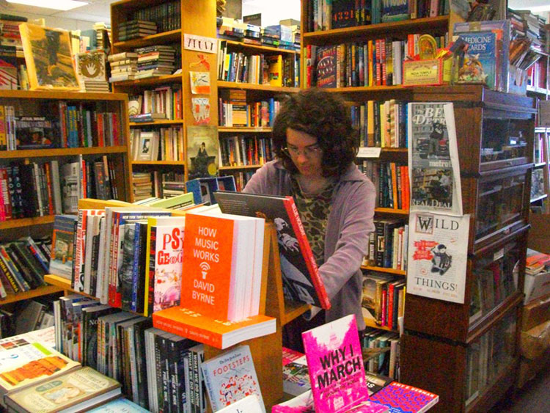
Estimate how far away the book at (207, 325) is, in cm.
114.8
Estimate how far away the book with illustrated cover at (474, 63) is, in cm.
225.0
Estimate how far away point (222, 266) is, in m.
1.179
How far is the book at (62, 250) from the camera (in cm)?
170.2
